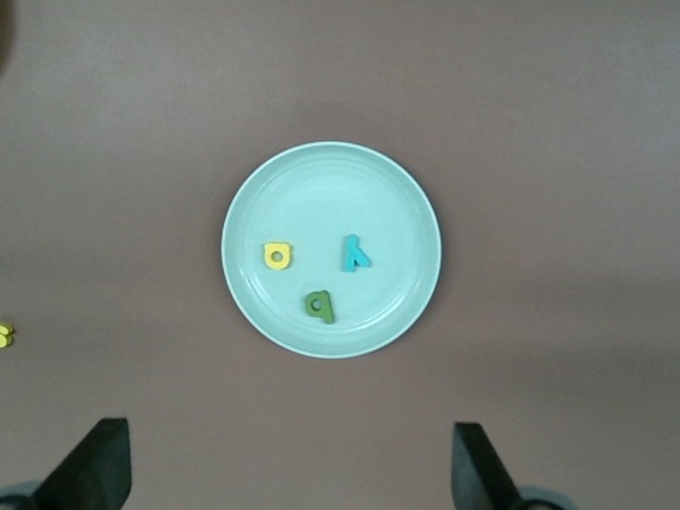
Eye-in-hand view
depth of pixel 38,296 ... 55 cm
pixel 510,187 depth from viewpoint ... 50 cm
pixel 330,330 depth estimate ... 53 cm
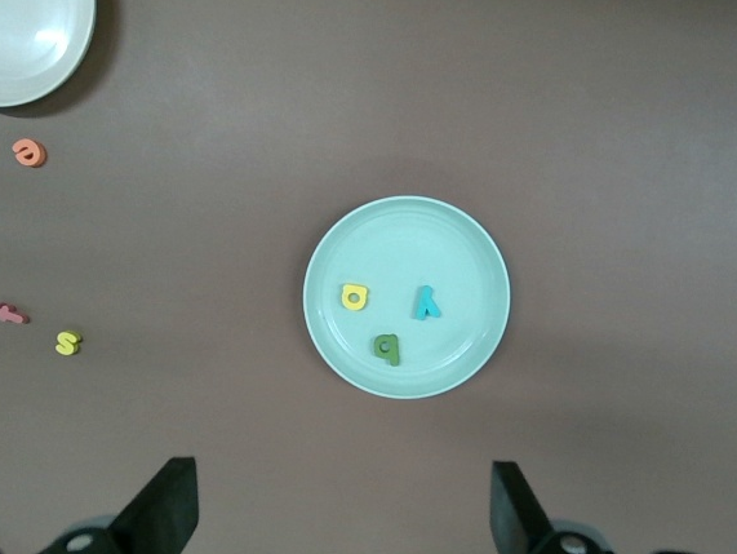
depth of pixel 236,71 ... 48 cm
pixel 276,205 depth from viewpoint ... 50 cm
pixel 626,484 depth estimate ... 52 cm
